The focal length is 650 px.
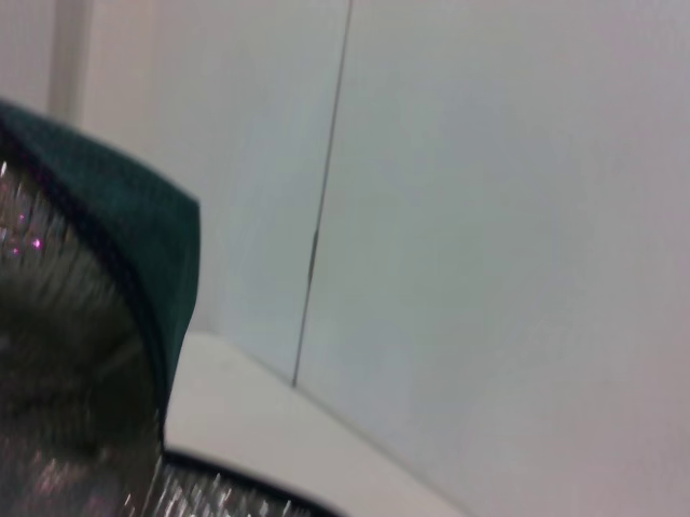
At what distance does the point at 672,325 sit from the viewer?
35.5 centimetres

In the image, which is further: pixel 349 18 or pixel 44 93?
pixel 44 93

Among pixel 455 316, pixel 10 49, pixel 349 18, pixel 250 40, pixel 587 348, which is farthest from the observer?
pixel 10 49

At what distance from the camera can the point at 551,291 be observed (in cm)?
40.7

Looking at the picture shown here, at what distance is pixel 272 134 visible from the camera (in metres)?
0.623

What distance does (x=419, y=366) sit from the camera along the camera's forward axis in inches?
19.20

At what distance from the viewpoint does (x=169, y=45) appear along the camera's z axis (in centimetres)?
77.3

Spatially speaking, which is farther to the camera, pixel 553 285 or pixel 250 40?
pixel 250 40

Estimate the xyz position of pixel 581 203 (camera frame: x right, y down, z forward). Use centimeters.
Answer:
(13.6, -3.5, 39.1)

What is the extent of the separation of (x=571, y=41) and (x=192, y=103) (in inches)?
18.31

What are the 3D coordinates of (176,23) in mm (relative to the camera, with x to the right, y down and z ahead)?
(-203, -275, 760)

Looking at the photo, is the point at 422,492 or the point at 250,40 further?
the point at 250,40

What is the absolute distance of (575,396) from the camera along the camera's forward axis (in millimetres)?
397

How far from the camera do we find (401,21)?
0.495m

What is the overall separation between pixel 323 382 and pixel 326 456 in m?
0.088

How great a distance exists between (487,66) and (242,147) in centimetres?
30.2

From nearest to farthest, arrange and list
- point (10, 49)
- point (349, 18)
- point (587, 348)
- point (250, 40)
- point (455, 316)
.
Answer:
point (587, 348), point (455, 316), point (349, 18), point (250, 40), point (10, 49)

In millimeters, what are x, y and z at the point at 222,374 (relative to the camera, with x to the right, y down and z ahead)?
(-121, 106, 609)

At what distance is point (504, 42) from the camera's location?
0.429 m

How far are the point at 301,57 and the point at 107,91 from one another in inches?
17.79

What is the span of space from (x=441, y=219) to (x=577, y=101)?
0.123m

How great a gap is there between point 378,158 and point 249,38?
8.97 inches

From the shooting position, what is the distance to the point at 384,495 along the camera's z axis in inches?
17.93
